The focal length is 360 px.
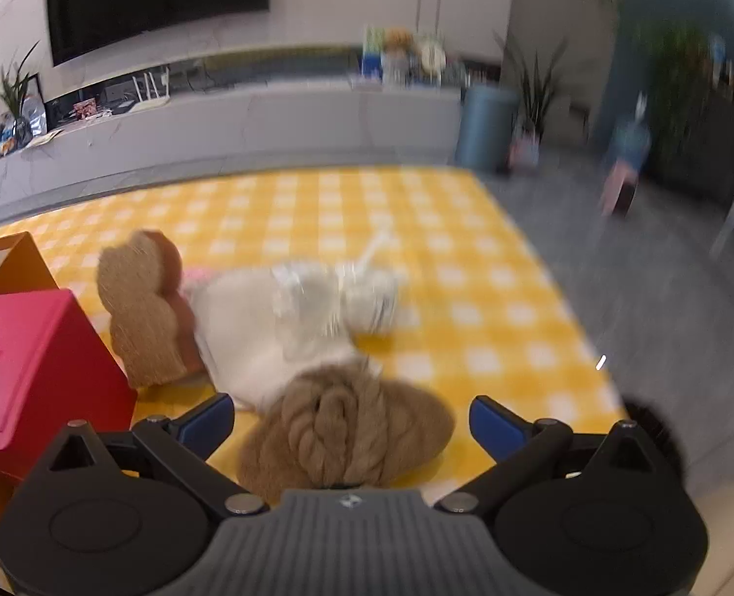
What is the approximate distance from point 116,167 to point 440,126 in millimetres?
1629

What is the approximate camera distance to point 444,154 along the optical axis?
1676 mm

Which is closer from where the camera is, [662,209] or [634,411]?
[634,411]

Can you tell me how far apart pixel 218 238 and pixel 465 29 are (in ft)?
5.891

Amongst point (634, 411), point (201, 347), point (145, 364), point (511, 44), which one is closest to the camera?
point (145, 364)

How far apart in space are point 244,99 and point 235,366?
1.519 m

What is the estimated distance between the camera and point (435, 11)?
1.372 metres

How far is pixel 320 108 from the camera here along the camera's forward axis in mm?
1476

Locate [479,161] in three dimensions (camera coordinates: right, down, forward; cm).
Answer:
(51.0, -62.1, 152.9)

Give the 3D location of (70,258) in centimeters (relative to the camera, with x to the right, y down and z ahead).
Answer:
(-40.1, -5.8, 37.5)

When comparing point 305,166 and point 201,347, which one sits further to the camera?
point 305,166

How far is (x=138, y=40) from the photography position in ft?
4.000

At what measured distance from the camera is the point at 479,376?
29.3 centimetres

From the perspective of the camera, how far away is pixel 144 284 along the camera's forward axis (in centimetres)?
23.4

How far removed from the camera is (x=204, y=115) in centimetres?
139.9

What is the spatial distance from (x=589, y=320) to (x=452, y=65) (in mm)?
1399

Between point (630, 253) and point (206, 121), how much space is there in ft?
6.316

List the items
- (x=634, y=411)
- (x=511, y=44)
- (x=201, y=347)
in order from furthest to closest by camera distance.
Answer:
(x=511, y=44) > (x=634, y=411) > (x=201, y=347)

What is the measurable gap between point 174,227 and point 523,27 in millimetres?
2022

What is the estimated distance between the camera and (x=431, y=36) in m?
1.458

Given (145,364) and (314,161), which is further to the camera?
(314,161)

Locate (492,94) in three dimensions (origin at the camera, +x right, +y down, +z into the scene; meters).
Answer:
(0.534, -0.860, 1.313)

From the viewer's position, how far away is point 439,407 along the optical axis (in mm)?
217
